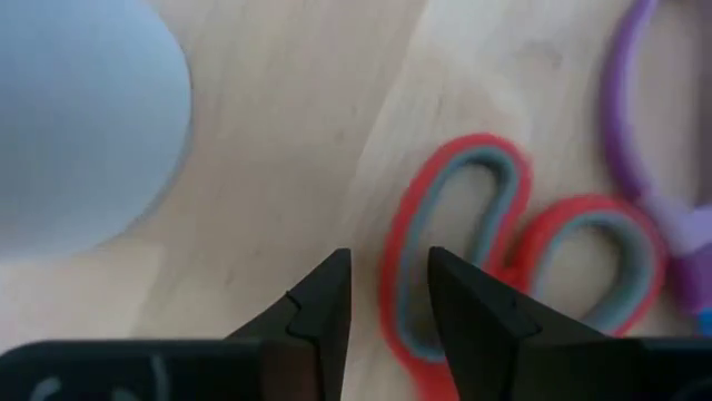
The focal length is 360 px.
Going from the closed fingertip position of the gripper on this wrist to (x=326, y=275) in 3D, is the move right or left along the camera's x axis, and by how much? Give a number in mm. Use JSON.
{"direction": "left", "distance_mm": 18}

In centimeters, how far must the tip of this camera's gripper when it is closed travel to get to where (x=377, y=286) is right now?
0.8

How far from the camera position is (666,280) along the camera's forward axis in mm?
102

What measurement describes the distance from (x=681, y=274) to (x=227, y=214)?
5.21 inches

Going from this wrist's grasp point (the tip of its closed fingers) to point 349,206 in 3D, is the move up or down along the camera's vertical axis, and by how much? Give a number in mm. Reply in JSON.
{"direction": "up", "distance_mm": 18}

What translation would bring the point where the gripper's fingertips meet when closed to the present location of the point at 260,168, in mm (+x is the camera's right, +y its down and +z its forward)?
(-40, -30, 1)

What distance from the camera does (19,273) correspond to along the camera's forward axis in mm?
114

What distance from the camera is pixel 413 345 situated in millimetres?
103

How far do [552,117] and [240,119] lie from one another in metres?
0.093

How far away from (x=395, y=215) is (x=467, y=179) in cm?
2.4

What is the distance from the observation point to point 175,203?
11.2 centimetres

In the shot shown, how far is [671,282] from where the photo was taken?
0.333ft

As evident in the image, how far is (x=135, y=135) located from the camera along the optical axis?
0.334 feet

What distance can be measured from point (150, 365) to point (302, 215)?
0.244 feet

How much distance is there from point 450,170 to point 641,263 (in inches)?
2.33

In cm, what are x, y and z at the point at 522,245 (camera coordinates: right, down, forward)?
(4.7, 1.2, 10.3)

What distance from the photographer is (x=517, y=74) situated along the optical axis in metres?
0.106

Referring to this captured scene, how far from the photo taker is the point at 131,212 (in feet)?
0.368

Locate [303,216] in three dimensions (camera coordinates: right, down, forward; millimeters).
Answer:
(-17, 4, 108)

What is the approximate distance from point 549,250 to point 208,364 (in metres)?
0.094

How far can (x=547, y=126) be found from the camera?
0.342ft

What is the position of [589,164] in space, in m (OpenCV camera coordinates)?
(0.067, -0.011, 0.103)
